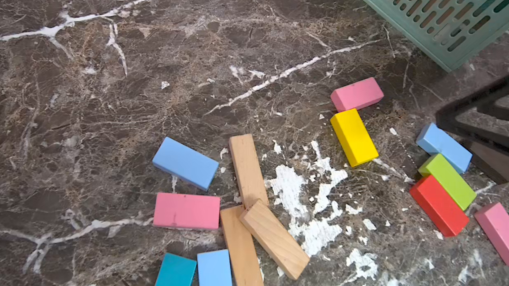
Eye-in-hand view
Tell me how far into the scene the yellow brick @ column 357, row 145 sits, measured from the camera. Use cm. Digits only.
31

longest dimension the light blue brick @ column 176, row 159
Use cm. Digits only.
6

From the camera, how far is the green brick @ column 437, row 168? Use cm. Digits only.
32

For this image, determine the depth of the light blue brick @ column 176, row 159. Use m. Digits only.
0.28

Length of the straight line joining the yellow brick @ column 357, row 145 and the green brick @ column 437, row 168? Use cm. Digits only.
10

